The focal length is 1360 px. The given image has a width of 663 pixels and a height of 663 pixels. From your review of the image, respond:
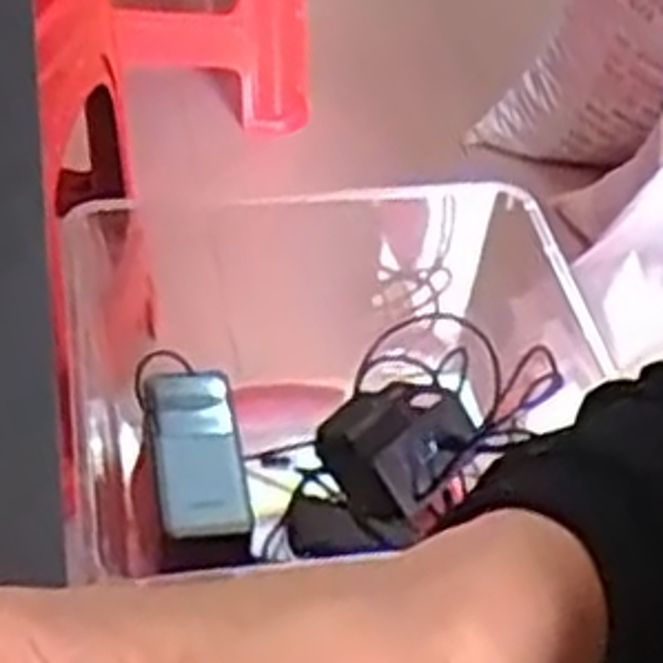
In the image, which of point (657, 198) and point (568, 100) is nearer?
point (657, 198)

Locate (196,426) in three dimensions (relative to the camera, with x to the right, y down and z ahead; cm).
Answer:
(-8.2, 5.7, 82.5)

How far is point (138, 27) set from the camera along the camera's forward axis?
1.835m

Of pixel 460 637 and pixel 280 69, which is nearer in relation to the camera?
pixel 460 637

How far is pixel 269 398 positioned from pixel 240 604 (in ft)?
2.378

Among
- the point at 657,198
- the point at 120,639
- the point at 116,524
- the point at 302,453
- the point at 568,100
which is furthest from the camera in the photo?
the point at 568,100

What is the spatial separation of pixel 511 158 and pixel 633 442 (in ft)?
4.916

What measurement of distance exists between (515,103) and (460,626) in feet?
5.366

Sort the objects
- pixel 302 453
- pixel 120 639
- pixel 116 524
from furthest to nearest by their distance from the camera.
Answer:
1. pixel 302 453
2. pixel 116 524
3. pixel 120 639

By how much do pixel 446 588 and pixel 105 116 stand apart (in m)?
1.048

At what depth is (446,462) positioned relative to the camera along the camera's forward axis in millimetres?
803

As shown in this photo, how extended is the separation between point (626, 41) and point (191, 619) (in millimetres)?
1618

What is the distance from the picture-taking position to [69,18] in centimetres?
114.7

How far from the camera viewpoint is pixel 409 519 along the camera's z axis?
800mm

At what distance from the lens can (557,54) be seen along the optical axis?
178.7 centimetres

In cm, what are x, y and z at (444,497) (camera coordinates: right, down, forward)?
(6.6, 9.7, 80.1)

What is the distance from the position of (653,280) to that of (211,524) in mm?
564

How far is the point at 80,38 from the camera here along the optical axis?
1180 millimetres

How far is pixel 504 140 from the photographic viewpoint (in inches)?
71.84

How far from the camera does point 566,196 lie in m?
1.752

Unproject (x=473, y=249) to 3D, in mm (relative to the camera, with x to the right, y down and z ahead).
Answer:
(98, -57, 934)

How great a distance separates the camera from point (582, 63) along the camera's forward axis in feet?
5.774

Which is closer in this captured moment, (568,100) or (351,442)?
(351,442)
